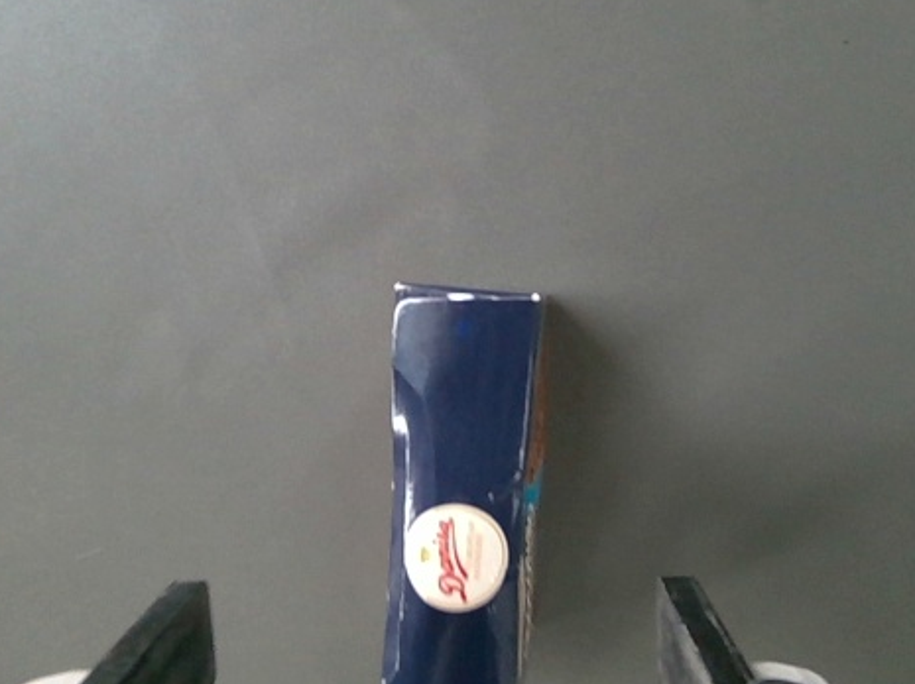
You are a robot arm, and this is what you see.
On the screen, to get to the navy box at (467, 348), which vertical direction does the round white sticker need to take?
Up.
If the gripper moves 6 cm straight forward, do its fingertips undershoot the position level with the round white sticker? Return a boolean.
False
